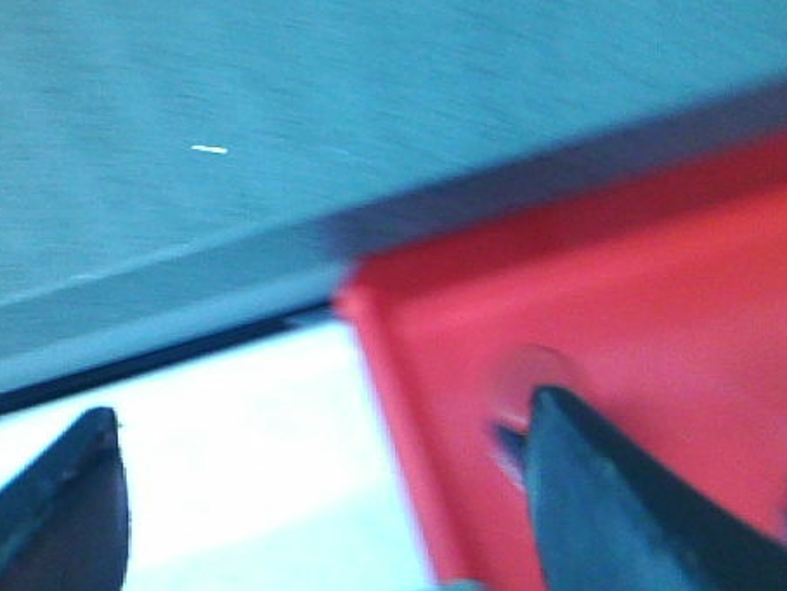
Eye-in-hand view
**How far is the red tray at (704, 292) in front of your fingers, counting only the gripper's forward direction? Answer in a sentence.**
Counting only the direction the gripper points, the red tray at (704, 292) is ahead of the jaw tips by 29.0 cm.

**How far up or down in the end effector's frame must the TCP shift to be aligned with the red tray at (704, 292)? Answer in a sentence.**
The gripper's vertical error to the red tray at (704, 292), expressed in its own frame, is 10.6 cm down.

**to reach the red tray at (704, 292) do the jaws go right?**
yes

